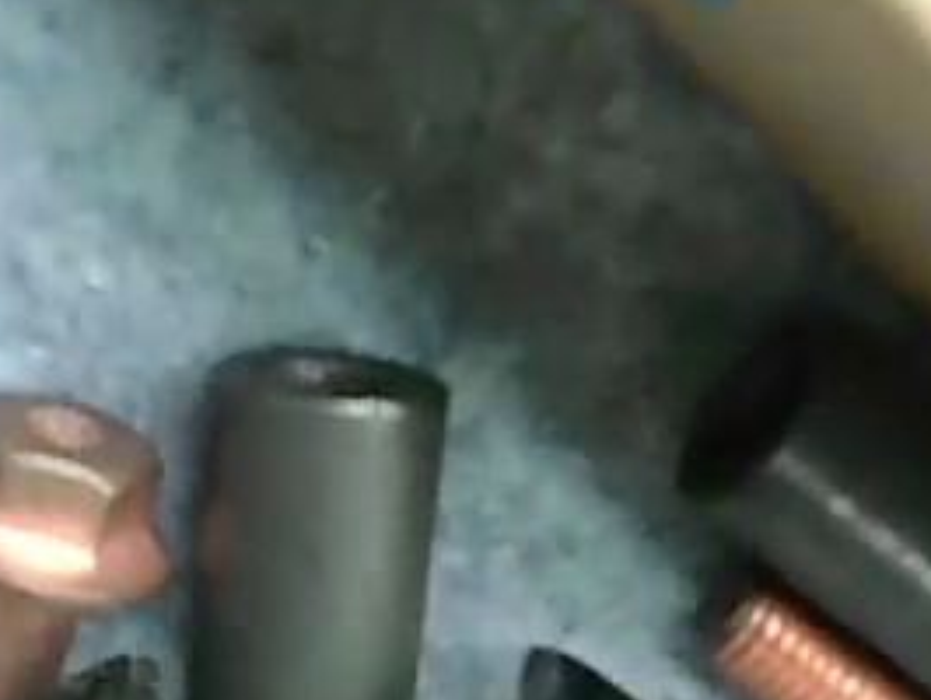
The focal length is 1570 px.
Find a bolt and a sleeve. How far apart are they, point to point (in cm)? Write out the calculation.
Bolt: pixel (29, 516), depth ≈ 11.0 cm
Sleeve: pixel (313, 561), depth ≈ 11.0 cm
Gap across the image ≈ 2.0 cm
Depth gap = 11.0 - 11.0 = 0.0 cm
Straight-line distance = sqrt(gap across the image^2 + depth gap^2) = sqrt(2.0^2 + 0.0^2) = 2.0 cm
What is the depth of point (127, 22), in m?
0.114
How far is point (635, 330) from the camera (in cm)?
12.1
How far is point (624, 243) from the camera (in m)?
0.119
